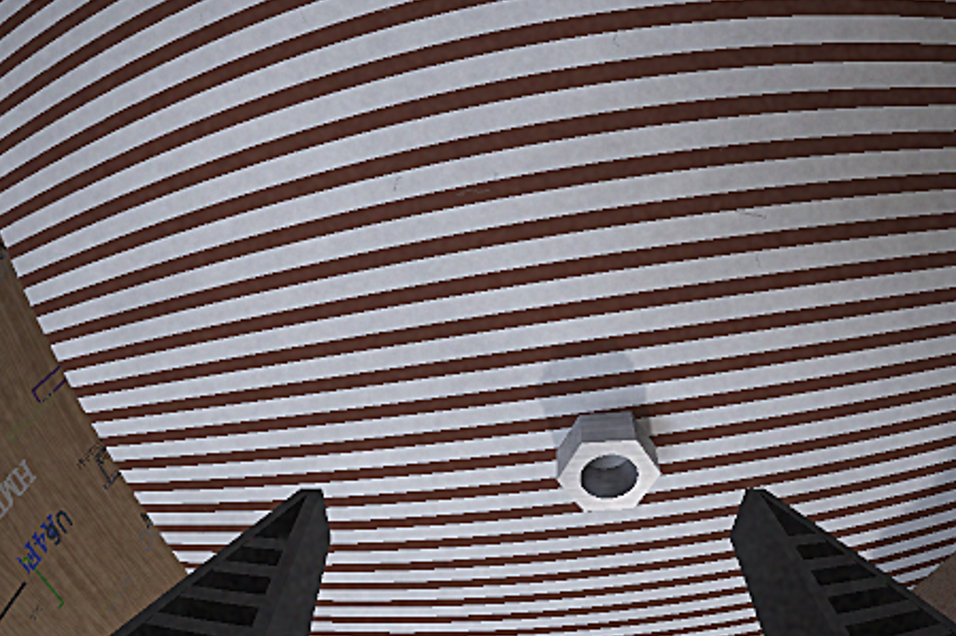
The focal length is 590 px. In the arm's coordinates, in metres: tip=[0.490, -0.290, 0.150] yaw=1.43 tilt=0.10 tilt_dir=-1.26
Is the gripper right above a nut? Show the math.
Nut: pixel (607, 481)
Going straight down, the gripper lands at: (542, 308)
Gap right in the picture ≈ 0.024 m
Gap up in the picture ≈ -0.052 m
Picture right, in the arm's axes = (cos(yaw), sin(yaw)) = (cos(1.43), sin(1.43)) = (0.140, 0.990)
Picture up, in the arm's axes = (-sin(yaw), cos(yaw)) = (-0.990, 0.140)
Move = gap right × picture right + gap up × picture up = 0.024 × (0.140, 0.990) + (-0.052) × (-0.990, 0.140) = (0.055, 0.016) m
New position = tip + move = (0.490, -0.290) + (0.055, 0.016) = (0.545, -0.274) m
Distance to move = √(0.055² + 0.016²) = 0.057 m
Lined up (within 0.02 m)? 0.057 ≥ 0.02, so no
